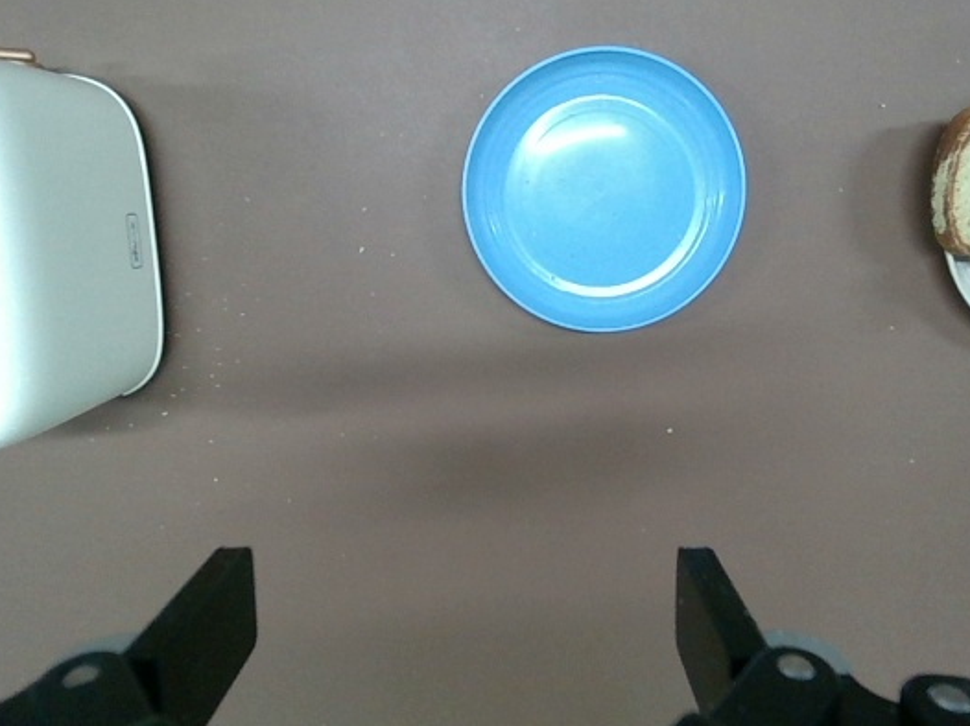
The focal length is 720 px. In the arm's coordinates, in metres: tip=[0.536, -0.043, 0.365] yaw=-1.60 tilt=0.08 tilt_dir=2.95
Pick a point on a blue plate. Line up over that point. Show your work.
Blue plate: pixel (603, 181)
Going straight down, the gripper lands at: (504, 299)
Gap right in the picture: about 0.073 m
Gap up in the picture: about 0.082 m
Picture right, in the arm's axes = (cos(yaw), sin(yaw)) = (cos(-1.60), sin(-1.60)) = (-0.029, -1.000)
Picture up, in the arm's axes = (-sin(yaw), cos(yaw)) = (1.000, -0.029)
Move = gap right * picture right + gap up * picture up = 0.073 * (-0.029, -1.000) + 0.082 * (1.000, -0.029) = (0.080, -0.075) m
New position = tip + move = (0.536, -0.043) + (0.080, -0.075) = (0.616, -0.118) m
Distance to move = sqrt(0.080^2 + (-0.075)^2) = 0.110 m
Lined up before the move (within 0.02 m)? 0.110 >= 0.02, so no
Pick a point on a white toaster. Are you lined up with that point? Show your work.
White toaster: pixel (37, 255)
Going straight down, the gripper lands at: (504, 299)
Gap right in the picture: about -0.252 m
Gap up in the picture: about 0.051 m
Picture right, in the arm's axes = (cos(yaw), sin(yaw)) = (cos(-1.60), sin(-1.60)) = (-0.029, -1.000)
Picture up, in the arm's axes = (-sin(yaw), cos(yaw)) = (1.000, -0.029)
Move = gap right * picture right + gap up * picture up = -0.252 * (-0.029, -1.000) + 0.051 * (1.000, -0.029) = (0.058, 0.251) m
New position = tip + move = (0.536, -0.043) + (0.058, 0.251) = (0.594, 0.208) m
Distance to move = sqrt(0.058^2 + 0.251^2) = 0.258 m
Lined up (within 0.02 m)? 0.258 >= 0.02, so no
